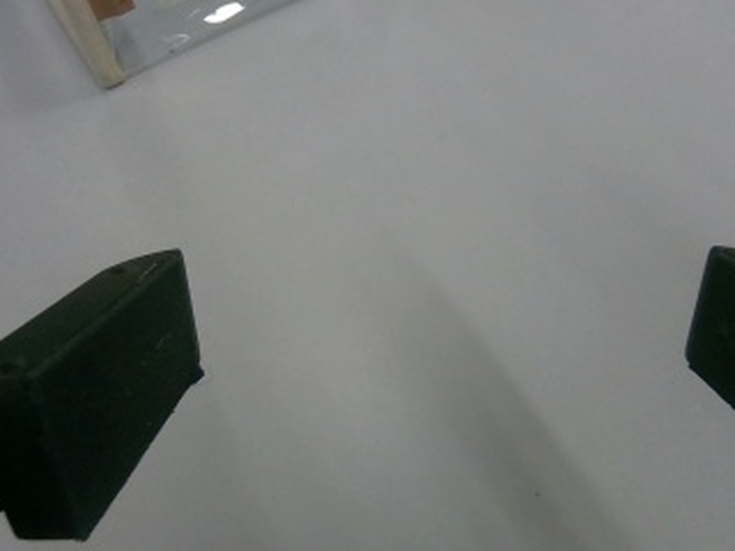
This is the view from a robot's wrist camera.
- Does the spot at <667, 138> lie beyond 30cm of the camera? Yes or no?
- no
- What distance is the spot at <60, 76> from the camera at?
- 24.4cm
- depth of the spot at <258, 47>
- 23.9cm
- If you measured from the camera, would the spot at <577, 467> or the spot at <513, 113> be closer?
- the spot at <577, 467>
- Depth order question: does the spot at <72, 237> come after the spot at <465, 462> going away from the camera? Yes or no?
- yes
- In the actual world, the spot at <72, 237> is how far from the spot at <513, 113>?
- 18.4cm
